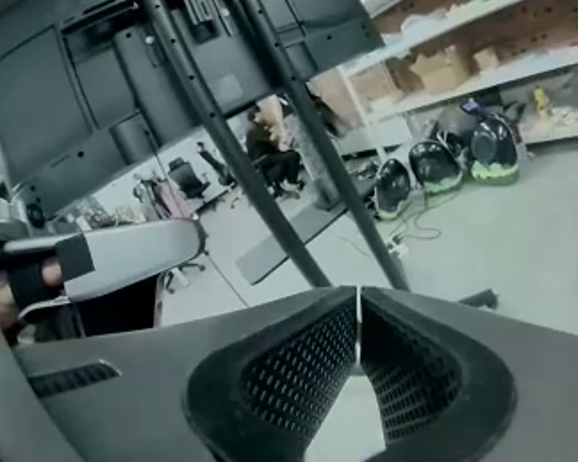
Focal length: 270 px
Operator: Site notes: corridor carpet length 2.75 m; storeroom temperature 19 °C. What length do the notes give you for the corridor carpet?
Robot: The notes give the corridor carpet's length as 2.75 m.
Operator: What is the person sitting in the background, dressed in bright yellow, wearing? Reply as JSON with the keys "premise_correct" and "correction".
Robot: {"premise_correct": false, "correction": "The person sitting in the background is wearing dark clothes, not bright yellow."}
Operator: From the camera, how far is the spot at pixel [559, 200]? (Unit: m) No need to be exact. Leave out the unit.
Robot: 0.93
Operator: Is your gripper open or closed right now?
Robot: Partly open
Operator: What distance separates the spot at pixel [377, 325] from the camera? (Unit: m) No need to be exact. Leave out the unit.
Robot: 0.11
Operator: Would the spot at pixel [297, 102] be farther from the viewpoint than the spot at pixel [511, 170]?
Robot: No
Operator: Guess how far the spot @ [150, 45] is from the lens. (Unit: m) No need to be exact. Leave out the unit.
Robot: 0.57
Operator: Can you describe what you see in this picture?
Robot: A tilted view of a workshop-like room shows the back of a large dark panel on a stand, a seated person in the background, shelves with boxes, and several black and green rounded objects on the floor near some cables.
